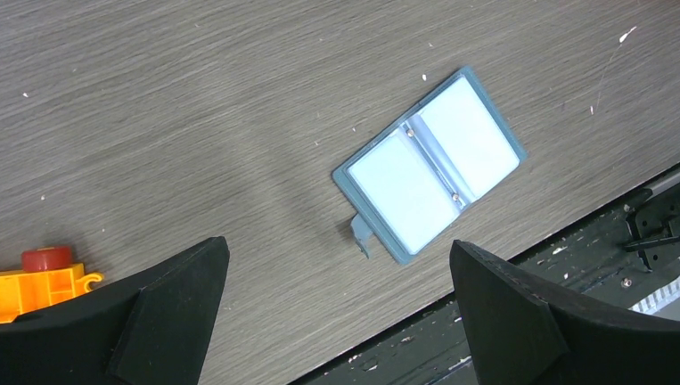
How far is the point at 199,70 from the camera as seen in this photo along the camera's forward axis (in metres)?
0.299

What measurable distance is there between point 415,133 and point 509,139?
0.311 ft

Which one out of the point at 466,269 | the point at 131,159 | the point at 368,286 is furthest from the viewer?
the point at 368,286

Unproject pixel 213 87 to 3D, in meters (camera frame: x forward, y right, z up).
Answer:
(0.302, -0.098, 0.081)

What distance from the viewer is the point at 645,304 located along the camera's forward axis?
1.328 ft

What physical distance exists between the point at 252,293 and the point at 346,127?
15.7cm

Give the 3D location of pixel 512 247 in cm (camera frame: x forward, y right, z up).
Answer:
(36.8, 16.7, -5.3)

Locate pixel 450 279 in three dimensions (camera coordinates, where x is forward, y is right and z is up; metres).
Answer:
(0.353, 0.102, -0.081)

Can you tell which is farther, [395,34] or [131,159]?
[395,34]

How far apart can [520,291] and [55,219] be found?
0.311 m

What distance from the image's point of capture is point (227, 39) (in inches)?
11.94

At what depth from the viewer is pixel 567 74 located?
1.237ft

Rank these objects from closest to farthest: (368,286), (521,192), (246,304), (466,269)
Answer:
(466,269), (246,304), (368,286), (521,192)

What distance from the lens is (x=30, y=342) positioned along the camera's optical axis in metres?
0.056

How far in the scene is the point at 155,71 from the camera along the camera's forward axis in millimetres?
292

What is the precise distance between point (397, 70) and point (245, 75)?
0.421ft

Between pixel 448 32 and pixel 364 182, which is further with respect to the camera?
pixel 448 32

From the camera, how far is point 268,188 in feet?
1.026

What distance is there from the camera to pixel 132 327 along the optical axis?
3.26 inches

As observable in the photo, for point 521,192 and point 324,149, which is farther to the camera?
point 521,192

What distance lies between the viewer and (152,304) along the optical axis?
9.2 centimetres

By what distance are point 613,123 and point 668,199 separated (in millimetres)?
102

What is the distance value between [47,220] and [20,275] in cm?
4.2
